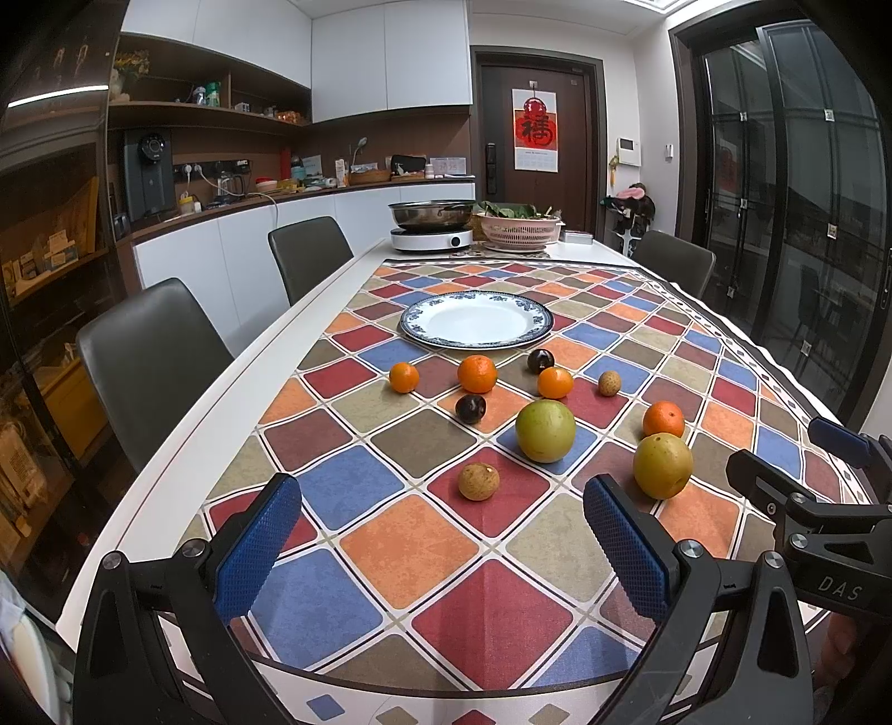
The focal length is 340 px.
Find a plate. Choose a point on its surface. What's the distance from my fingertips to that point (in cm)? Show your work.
Where the fingertips would meet: at (441, 468), depth ≈ 13.1 cm
Plate: at (475, 318), depth ≈ 50.3 cm
Forward = object depth − fingertip depth = 50.3 − 13.1 = 37.2 cm
Right of the fingertips ≈ 4.9 cm
Down from the fingertips ≈ -12.4 cm
Total distance = √(forward² + right² + down²) = √(37.2² + 4.9² + (-12.4)²) = 39.5 cm
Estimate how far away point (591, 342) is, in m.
0.434
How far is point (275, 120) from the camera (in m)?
1.377
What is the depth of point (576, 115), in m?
1.858
